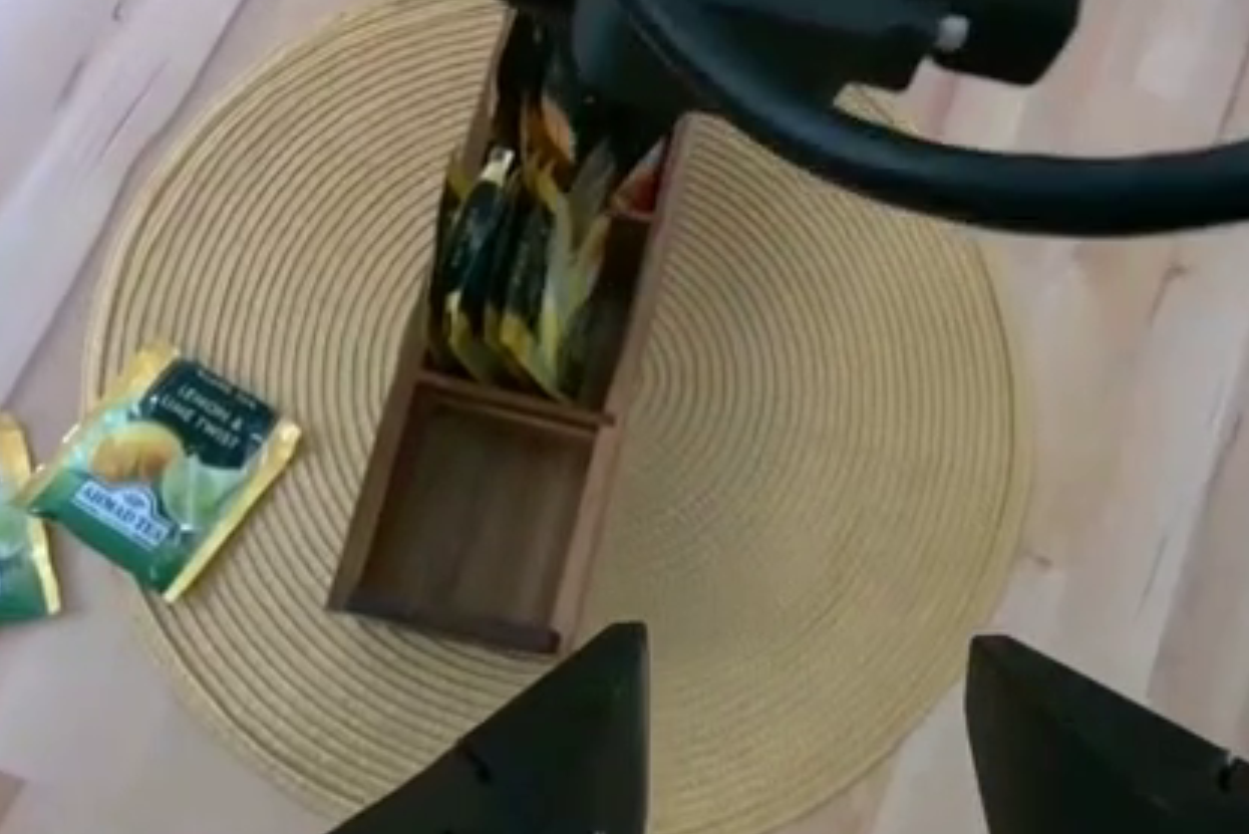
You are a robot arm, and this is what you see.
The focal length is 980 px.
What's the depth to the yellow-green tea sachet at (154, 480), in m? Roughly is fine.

Maybe 0.35 meters.

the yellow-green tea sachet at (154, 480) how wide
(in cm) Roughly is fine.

I'd estimate 7 centimeters.

